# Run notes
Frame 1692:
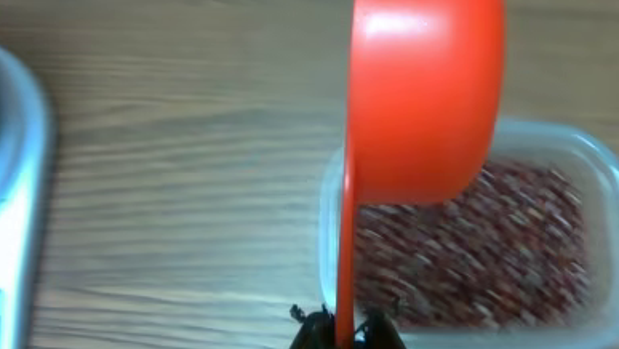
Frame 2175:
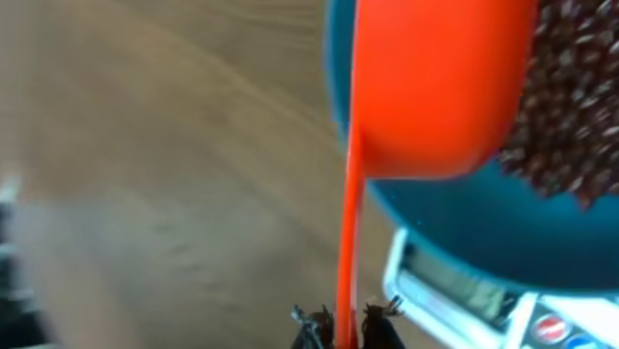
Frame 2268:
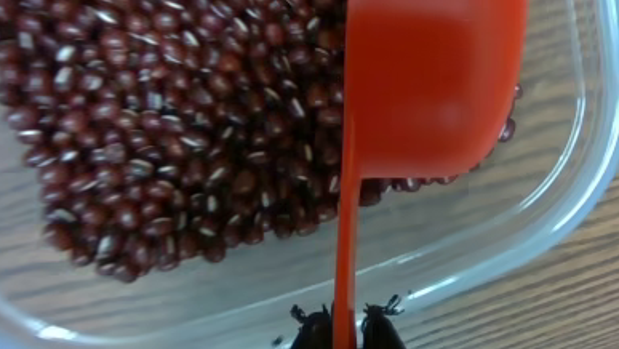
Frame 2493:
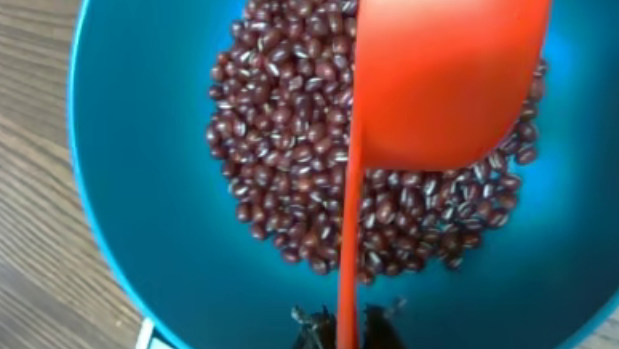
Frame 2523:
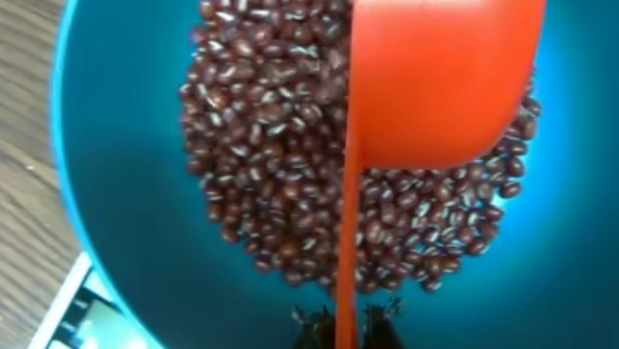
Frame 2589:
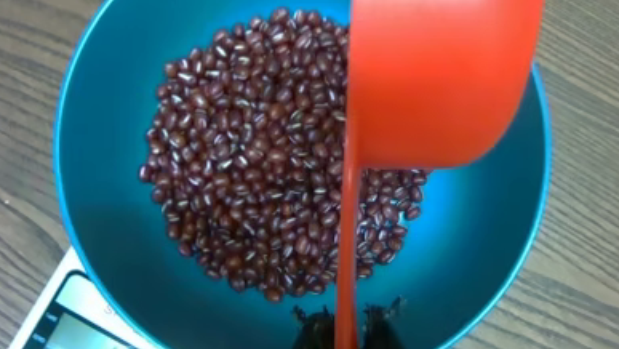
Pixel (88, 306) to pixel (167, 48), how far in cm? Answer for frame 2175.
31.3
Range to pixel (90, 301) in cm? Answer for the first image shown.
33.2
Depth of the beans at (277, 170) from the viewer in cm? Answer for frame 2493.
18.9
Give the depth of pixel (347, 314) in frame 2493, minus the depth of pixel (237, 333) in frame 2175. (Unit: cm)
-32.6
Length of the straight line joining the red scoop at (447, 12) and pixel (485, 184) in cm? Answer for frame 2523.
10.0
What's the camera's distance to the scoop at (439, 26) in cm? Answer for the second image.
8.6
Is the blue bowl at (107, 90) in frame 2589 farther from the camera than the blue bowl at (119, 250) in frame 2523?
Yes
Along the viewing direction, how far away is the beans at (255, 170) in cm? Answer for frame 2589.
21.6
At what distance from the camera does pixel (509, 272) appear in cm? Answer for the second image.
14.4
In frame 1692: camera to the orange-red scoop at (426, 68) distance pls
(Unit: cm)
8.8
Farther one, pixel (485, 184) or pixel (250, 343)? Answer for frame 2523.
pixel (485, 184)
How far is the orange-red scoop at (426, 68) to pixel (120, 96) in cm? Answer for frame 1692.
31.3
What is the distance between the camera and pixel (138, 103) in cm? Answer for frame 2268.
14.5
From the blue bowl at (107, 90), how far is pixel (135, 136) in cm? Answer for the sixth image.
2.5
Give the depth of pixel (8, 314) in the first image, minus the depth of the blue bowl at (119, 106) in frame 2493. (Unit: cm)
14.5
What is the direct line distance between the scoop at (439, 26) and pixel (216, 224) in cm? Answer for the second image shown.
36.7
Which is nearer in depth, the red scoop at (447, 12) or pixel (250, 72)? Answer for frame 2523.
red scoop at (447, 12)
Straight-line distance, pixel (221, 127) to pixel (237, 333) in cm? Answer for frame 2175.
16.3
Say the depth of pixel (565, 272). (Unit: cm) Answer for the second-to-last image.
15.0
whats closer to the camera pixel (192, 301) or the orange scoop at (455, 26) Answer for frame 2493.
orange scoop at (455, 26)
